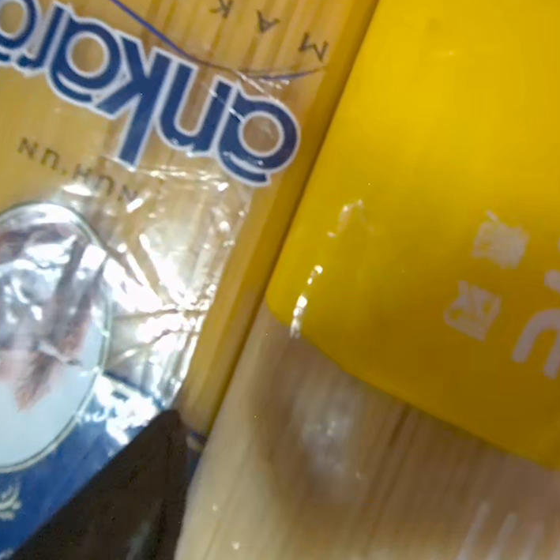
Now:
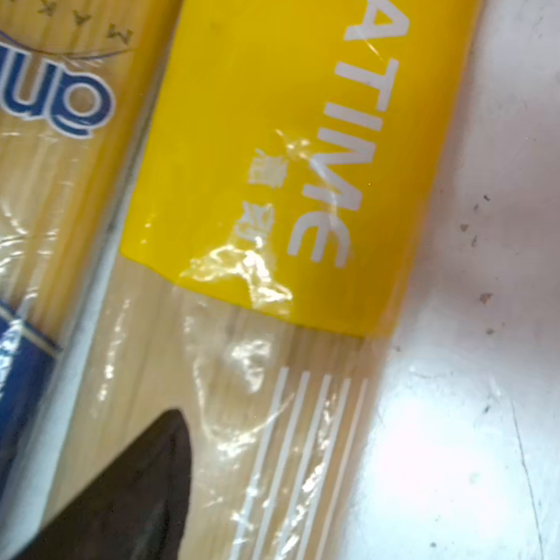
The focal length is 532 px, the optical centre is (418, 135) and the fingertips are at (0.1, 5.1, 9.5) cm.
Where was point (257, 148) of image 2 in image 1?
[490, 212]
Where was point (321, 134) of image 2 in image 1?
out of view
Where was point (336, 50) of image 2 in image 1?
out of view
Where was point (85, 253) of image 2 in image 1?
[247, 333]
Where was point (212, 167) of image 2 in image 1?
[415, 225]
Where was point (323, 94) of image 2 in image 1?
out of view
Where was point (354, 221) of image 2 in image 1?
out of view
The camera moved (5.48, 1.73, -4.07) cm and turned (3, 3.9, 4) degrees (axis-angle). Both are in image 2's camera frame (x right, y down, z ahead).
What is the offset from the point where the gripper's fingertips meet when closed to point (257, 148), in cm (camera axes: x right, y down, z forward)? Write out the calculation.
Same point in image 1: (490, 212)
Lens distortion: small
With the camera's turn undone = (490, 212) rotated by (-3, -3.9, -4) degrees = (460, 236)
Parallax in x = 460 - 257 = 203 px
Pixels from centre = 460 - 418 = 42 px
Depth = (focal length * move right - pixels from centre * move ahead) / parallax = (532 * 5.48 - 42 * (-4.07)) / 203 = (2915.36 - (-170.94)) / 203 = 3086.3 / 203 = 15.2 cm
Right of the camera = (x - centre x) * depth / focal length = (257 - 418) * 15.2 / 532 = -4.6 cm
Down from the camera = (y - centre y) * depth / focal length = (148 - 135) * 15.2 / 532 = 0.4 cm
Offset = (right, down, depth) - fingertips = (-4.6, 0.4, 15.2) - (0.1, 5.1, 9.5) = (-4.7, -4.7, 5.7) cm
Would closing now pinch that exact spot? no
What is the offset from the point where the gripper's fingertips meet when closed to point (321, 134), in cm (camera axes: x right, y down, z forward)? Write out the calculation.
Same point in image 1: out of view, so can't triangulate
Depth by eye: about 14.6 cm
Right of the camera = (x - centre x) * depth / focal length = (321 - 418) * 14.6 / 532 = -2.7 cm
Down from the camera = (y - centre y) * depth / focal length = (134 - 135) * 14.6 / 532 = 0.0 cm
Offset = (right, down, depth) - fingertips = (-2.7, 0.0, 14.6) - (0.1, 5.1, 9.5) = (-2.8, -5.1, 5.1) cm
Would closing now pinch that exact spot? no
